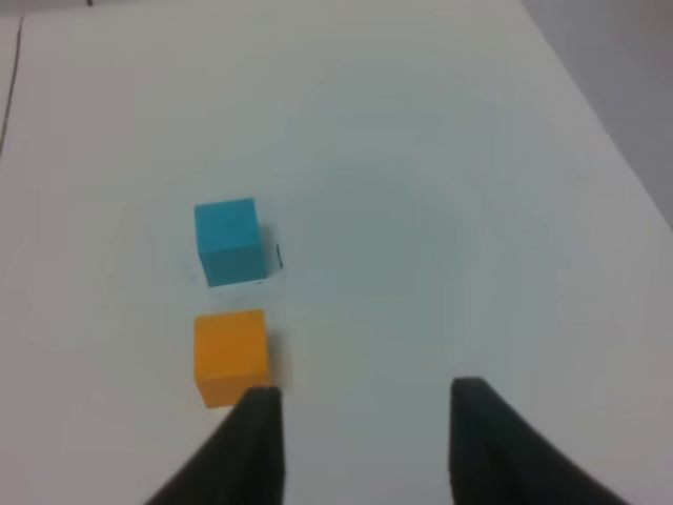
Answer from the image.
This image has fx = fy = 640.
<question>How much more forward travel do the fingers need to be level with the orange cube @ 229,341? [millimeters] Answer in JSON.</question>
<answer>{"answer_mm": 220}</answer>
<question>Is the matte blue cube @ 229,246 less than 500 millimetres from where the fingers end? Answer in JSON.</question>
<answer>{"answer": true}</answer>
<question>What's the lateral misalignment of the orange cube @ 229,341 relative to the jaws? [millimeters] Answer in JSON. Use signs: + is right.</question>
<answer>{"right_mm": -58}</answer>
